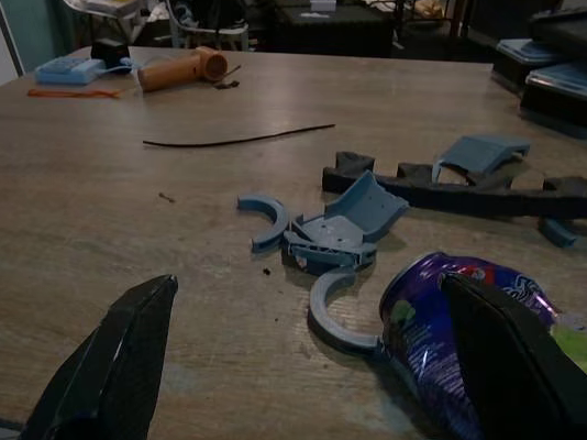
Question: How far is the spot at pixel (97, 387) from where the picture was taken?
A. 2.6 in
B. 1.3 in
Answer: A. 2.6 in

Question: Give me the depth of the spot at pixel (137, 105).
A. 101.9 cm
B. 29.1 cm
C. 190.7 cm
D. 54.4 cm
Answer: D. 54.4 cm

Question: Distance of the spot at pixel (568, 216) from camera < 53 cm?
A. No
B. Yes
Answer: B. Yes

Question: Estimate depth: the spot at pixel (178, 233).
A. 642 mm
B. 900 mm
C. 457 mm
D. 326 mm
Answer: D. 326 mm

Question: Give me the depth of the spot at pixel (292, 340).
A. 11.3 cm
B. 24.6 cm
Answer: B. 24.6 cm

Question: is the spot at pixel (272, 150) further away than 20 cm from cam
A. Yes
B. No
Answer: A. Yes

